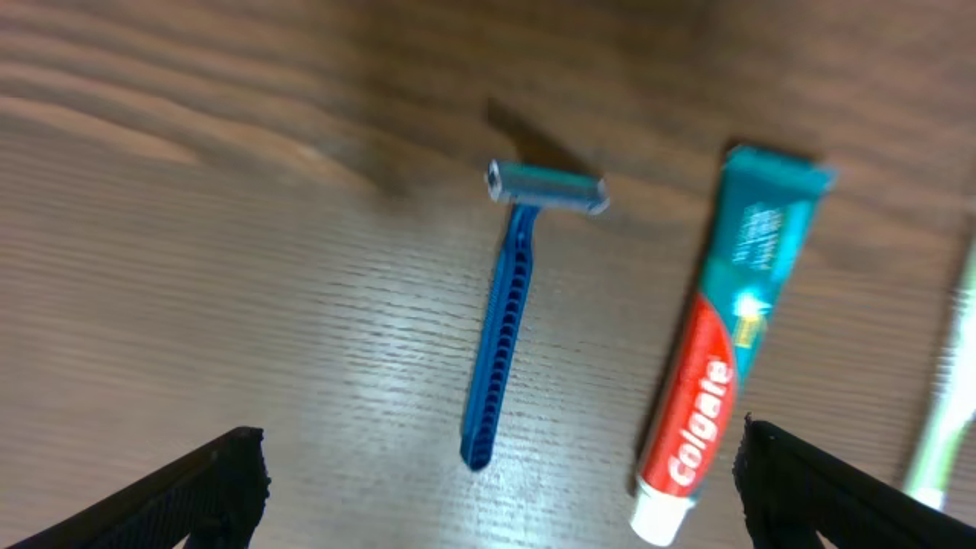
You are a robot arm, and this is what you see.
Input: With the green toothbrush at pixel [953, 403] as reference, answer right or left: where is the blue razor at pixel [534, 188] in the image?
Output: left
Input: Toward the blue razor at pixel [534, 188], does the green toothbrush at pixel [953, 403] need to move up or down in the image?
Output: up
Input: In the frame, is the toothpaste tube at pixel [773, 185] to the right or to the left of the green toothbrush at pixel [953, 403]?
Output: left
